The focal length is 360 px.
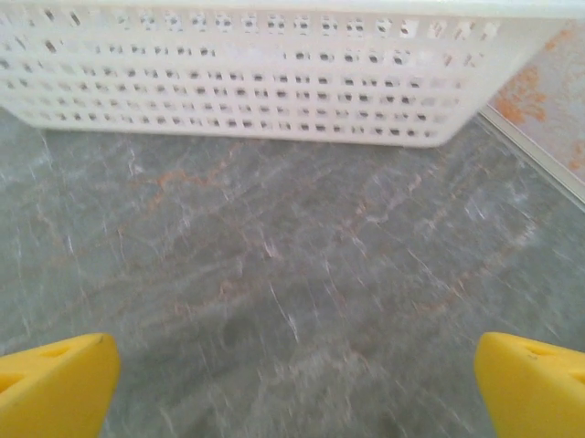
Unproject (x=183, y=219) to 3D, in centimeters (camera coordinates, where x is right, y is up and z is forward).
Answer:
(-6.2, -0.2, 19.6)

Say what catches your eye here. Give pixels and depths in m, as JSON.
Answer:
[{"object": "basket", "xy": [237, 83], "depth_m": 0.179}]

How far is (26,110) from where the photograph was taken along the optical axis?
21.5 centimetres

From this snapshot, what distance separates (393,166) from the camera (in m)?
0.22

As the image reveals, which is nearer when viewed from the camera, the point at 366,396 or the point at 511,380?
the point at 511,380

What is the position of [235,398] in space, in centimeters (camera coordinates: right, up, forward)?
(-2.5, -7.4, 14.5)

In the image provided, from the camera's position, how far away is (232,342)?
0.16 metres

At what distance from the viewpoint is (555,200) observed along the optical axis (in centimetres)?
20.2

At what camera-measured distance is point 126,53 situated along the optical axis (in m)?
0.16

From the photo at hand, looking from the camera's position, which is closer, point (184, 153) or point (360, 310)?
point (360, 310)

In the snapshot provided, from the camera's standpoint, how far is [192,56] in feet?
0.53

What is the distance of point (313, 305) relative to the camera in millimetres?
167

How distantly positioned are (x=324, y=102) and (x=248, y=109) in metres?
0.04

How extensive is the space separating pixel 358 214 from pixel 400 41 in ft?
0.29

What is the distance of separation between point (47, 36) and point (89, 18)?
1.11 inches

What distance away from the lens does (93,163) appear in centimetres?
22.1

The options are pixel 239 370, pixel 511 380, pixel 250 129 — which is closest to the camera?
pixel 511 380

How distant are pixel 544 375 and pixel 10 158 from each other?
285mm
